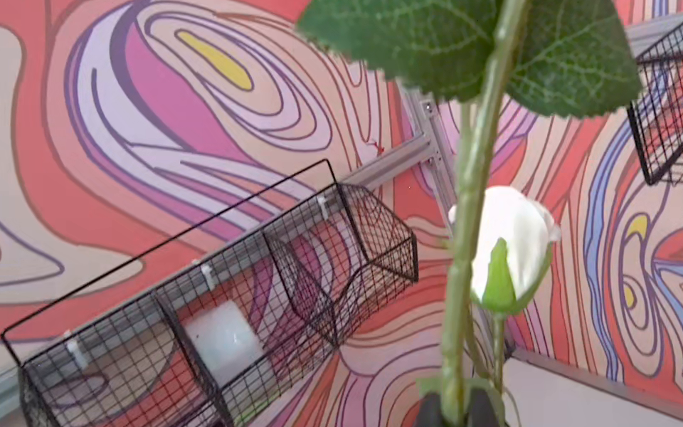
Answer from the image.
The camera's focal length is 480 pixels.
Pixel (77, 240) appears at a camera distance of 57.6cm.
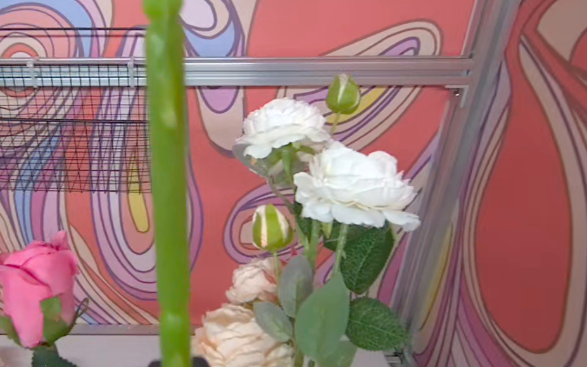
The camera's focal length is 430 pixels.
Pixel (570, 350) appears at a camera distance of 55.5cm.
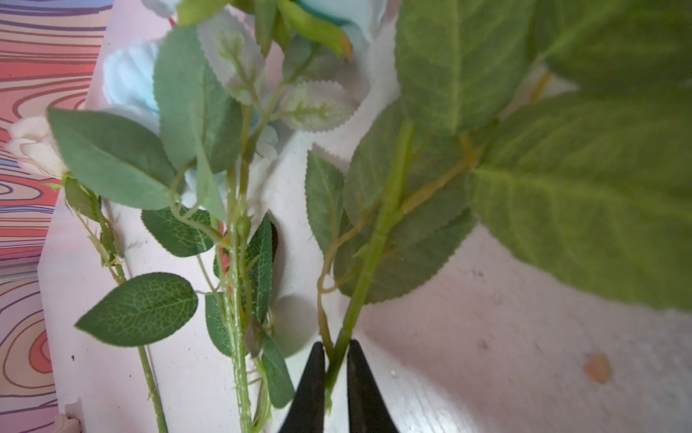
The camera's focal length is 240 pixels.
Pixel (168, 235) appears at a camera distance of 11.9cm.
